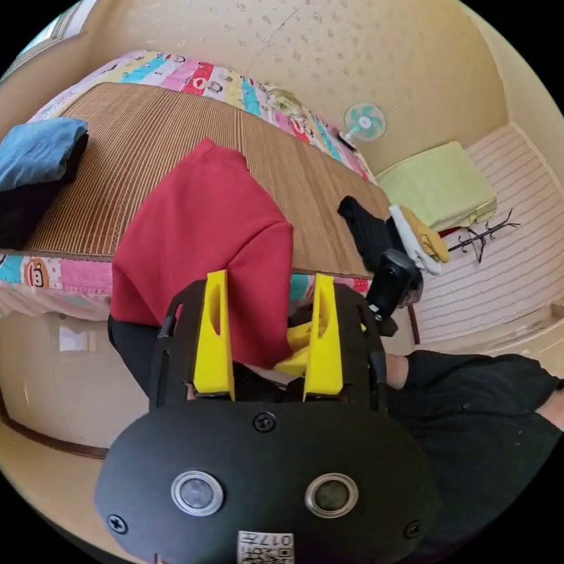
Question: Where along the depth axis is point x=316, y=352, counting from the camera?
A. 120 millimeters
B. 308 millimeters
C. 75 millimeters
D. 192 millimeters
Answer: C. 75 millimeters

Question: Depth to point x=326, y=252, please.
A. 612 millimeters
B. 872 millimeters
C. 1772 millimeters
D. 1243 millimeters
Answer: A. 612 millimeters

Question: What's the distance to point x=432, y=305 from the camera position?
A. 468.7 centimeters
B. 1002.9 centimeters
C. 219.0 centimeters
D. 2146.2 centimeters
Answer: C. 219.0 centimeters

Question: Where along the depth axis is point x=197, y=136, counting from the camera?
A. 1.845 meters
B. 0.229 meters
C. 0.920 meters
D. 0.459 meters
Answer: D. 0.459 meters

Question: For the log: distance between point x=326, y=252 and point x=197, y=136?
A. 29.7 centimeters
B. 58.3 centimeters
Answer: B. 58.3 centimeters

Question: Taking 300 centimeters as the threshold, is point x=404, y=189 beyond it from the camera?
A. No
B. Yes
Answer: A. No

